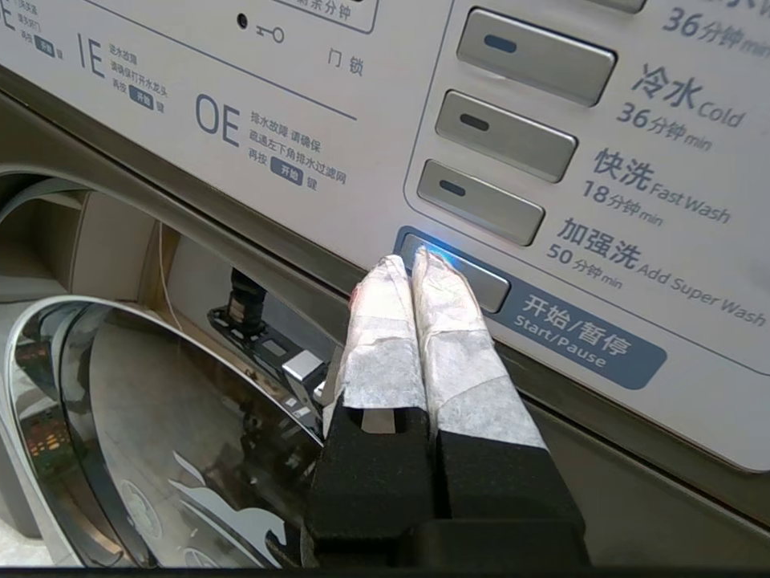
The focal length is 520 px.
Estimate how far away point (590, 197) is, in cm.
10.4
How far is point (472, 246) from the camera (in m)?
0.125
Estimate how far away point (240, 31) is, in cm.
13.1
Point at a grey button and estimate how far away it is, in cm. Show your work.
Location: (520, 50)
Edges: (463, 33), (606, 81)
Apparent size = √((606 - 463)² + (81 - 33)²) = 151 px
Physical size ≈ 2.9 cm
Depth = focal length · physical size / apparent size = 520 · 2.9 / 151 = 10.0 cm
